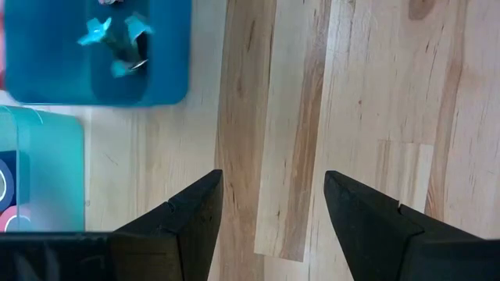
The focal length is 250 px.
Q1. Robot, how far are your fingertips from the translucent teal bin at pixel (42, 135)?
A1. 21.5 centimetres

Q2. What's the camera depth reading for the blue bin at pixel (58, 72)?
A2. 24.8 centimetres

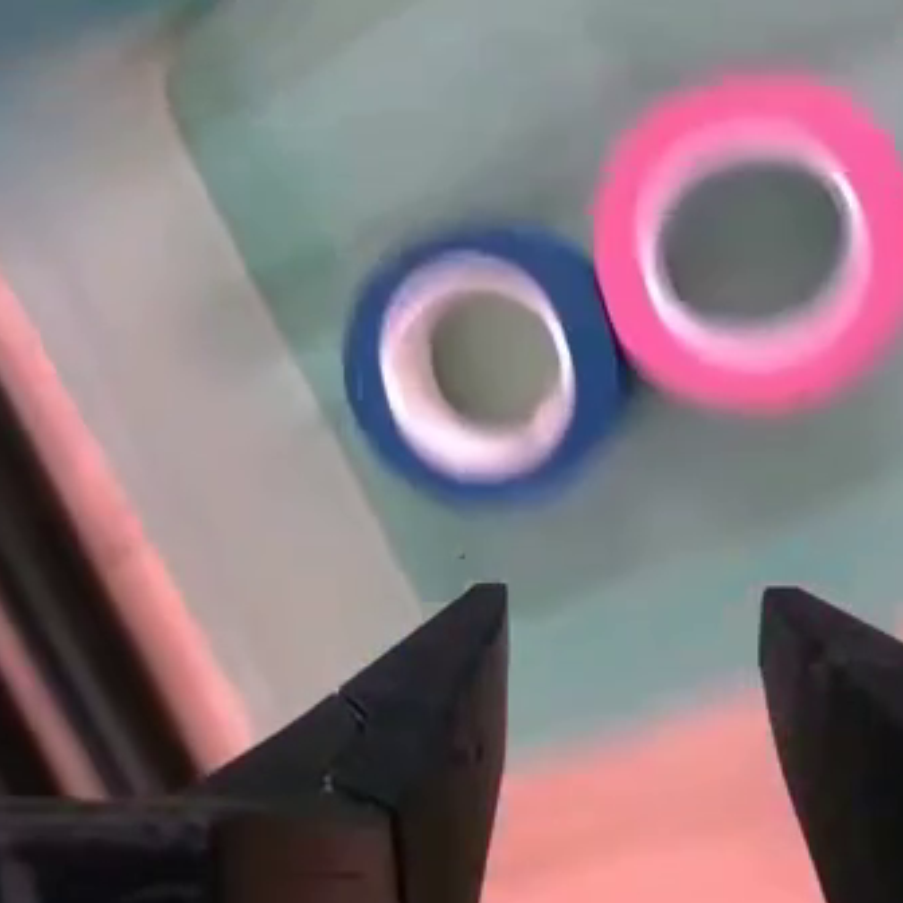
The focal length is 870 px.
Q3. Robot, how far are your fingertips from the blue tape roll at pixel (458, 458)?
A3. 9.4 centimetres

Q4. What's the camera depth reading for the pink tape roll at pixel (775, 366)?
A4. 17.3 centimetres

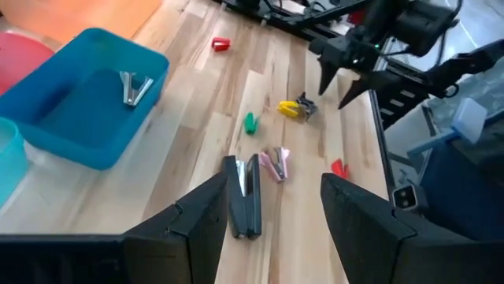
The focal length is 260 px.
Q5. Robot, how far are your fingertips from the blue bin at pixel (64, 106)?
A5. 38.5 centimetres

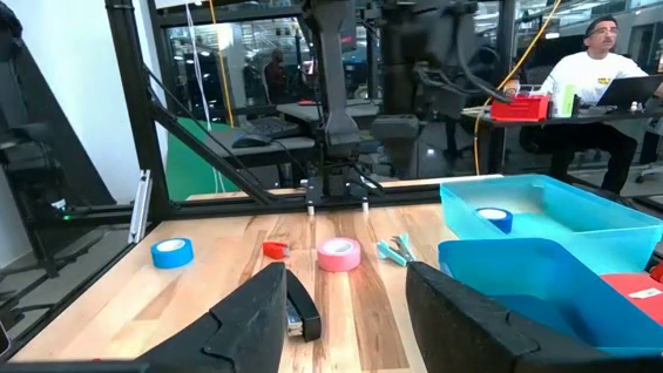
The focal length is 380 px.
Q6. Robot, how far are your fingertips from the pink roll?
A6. 44.0 centimetres

